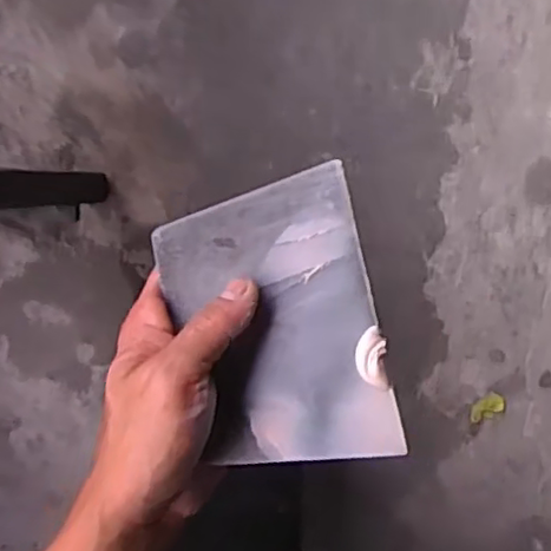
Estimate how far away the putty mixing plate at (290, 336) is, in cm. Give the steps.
Edge pixels: (246, 192), (308, 460)
True span ≈ 13.1 cm
Apparent span = √((308 − 246)² + (460 − 192)²) = 275 px
Focal length ≈ 740 px
Distance from the camera = focal length × true span / apparent span = 740 × 13.1 / 275 = 35.3 cm
